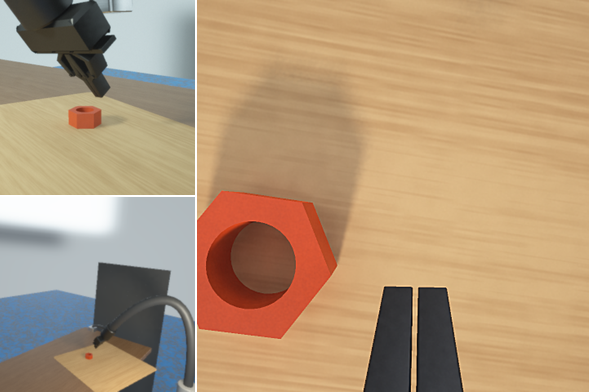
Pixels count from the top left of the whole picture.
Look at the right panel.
measured depth of the nut @ <218, 277> ... 5.1 inches
the point at <470, 70> camera distance ... 5.7 inches
lens-to-point at <381, 81> distance ... 5.7 inches
viewer distance to the point at <454, 150> ... 5.7 inches
the point at <381, 243> range from camera ... 5.6 inches
camera depth of the point at <567, 3> ... 5.8 inches
the point at <317, 378> depth from viewpoint ... 5.6 inches
line length the nut @ <218, 277> to the point at <529, 231> ... 3.9 inches
